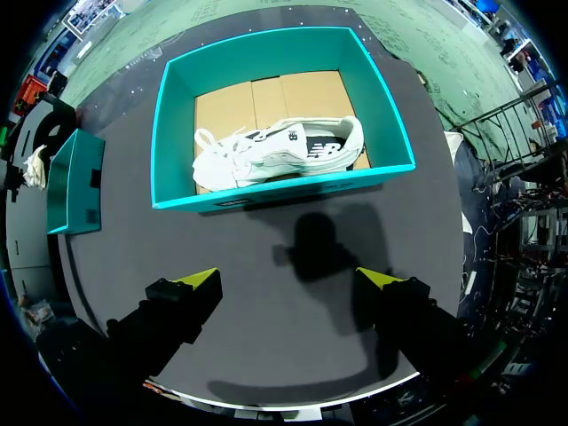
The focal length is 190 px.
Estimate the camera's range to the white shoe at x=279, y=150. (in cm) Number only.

23

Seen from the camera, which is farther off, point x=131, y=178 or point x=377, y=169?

point x=131, y=178

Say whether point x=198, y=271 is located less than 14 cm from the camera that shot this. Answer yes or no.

No

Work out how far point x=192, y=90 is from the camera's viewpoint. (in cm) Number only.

34

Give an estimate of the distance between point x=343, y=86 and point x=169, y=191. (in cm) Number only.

41

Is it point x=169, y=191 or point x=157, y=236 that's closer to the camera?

point x=169, y=191

